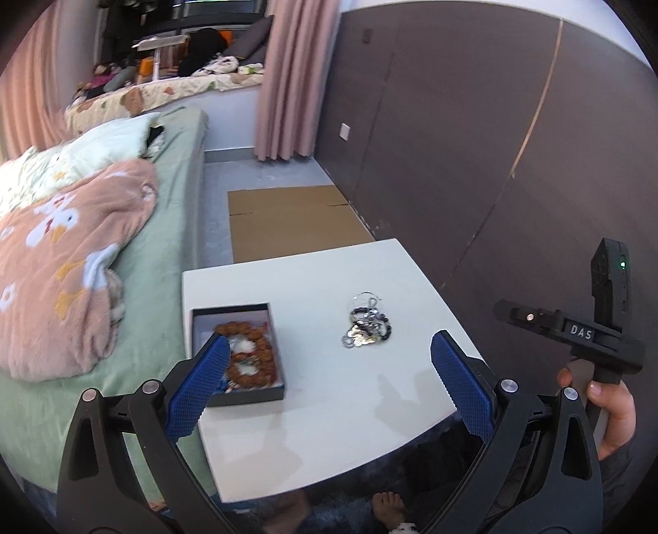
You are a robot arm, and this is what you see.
### Which is nearer to the camera, would you say: the bench near 313,444 or the surface at 460,316?
The bench near 313,444.

### Say which is nearer to the lens: the box near 239,353 or the surface at 507,93.
The box near 239,353.

### Looking at this photo, is the surface at 371,406 farther from the camera than the surface at 448,372?
Yep.

